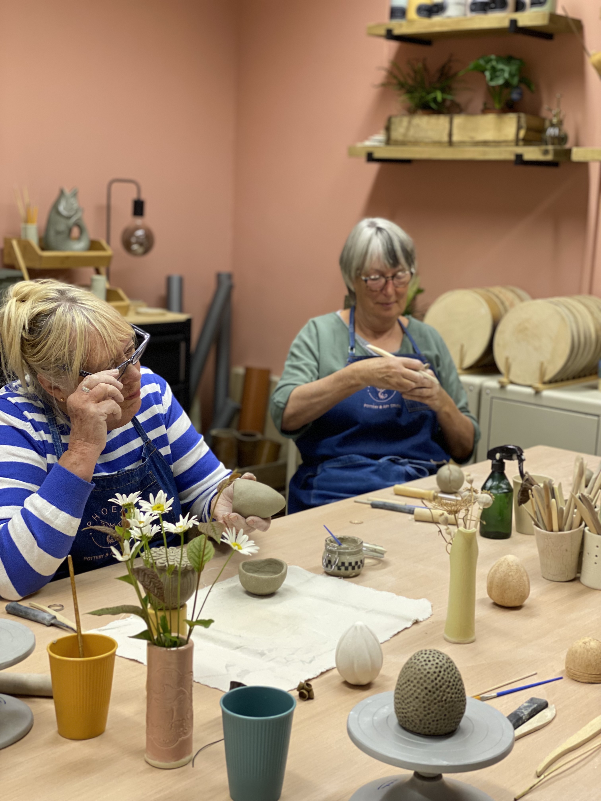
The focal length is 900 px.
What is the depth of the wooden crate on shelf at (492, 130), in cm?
365.2
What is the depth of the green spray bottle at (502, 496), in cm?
198.7
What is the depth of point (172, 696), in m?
1.084
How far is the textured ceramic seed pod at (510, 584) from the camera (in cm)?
160.3
